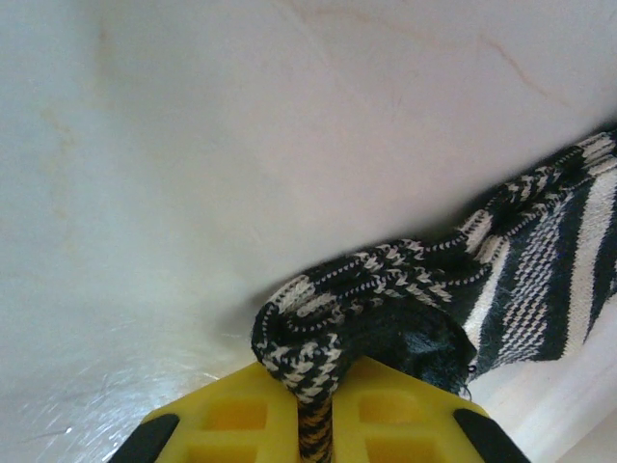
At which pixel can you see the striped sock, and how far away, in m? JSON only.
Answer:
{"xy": [386, 300], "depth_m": 0.079}

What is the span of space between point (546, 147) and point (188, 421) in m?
0.097

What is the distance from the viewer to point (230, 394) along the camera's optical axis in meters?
0.071

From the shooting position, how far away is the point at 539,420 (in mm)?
286

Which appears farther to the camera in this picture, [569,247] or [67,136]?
[569,247]

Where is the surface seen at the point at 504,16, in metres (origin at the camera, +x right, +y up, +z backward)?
(0.033, 0.036, -0.064)

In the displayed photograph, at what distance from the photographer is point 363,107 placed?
2.36 inches

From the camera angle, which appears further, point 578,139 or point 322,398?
point 578,139

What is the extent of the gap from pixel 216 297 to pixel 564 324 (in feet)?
0.364

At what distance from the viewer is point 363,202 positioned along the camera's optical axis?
2.80 inches

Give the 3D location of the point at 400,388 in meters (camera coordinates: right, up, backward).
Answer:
(0.017, -0.030, -0.072)

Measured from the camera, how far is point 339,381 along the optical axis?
0.072 meters

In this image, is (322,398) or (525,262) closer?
(322,398)

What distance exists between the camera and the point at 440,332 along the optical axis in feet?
0.273

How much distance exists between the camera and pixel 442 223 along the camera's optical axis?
86 mm

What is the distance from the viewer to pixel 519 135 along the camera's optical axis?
0.083m

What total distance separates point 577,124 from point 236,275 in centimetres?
8.9

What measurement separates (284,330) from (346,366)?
0.044 feet
